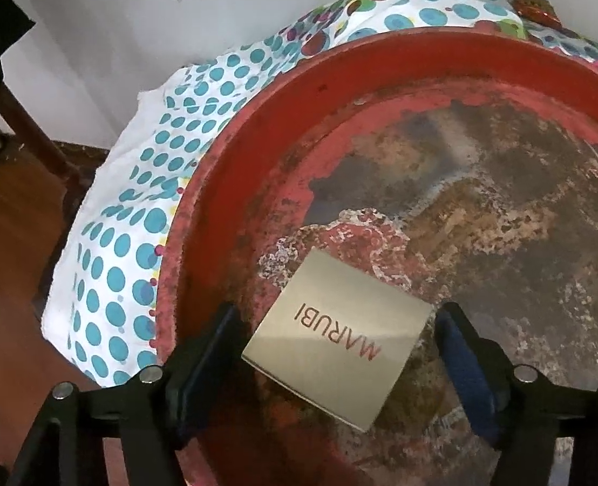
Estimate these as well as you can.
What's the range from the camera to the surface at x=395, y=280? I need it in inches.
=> 5.7
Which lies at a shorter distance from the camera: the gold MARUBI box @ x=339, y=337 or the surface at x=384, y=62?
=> gold MARUBI box @ x=339, y=337
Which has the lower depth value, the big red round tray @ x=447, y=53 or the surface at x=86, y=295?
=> big red round tray @ x=447, y=53
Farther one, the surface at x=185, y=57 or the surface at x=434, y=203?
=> surface at x=185, y=57
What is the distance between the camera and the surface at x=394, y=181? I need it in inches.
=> 6.6
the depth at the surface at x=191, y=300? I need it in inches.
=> 4.8
